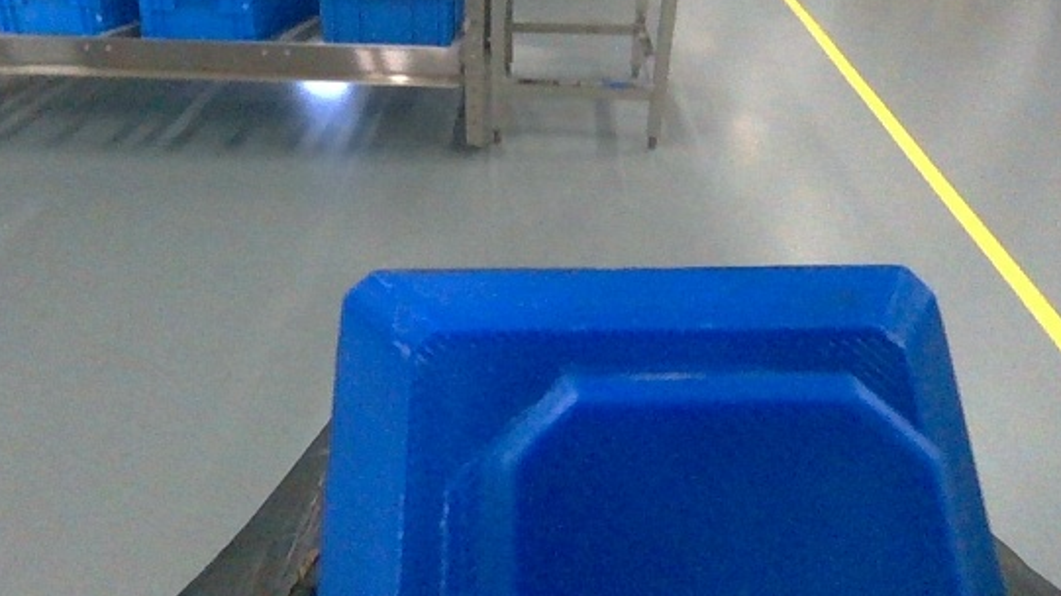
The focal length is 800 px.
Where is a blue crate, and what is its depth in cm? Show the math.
Position in the image: (387, 0)
Endpoints: (320, 0), (461, 4)
Span in pixels = sqrt((461 - 320)**2 + (4 - 0)**2) = 141 px
Real span ~ 36.0 cm
Depth = focal length * real span / span in pixels = 800 * 36.0 / 141 = 204.3 cm
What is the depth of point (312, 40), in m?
2.14
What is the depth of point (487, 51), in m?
2.44
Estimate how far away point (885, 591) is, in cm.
6.1
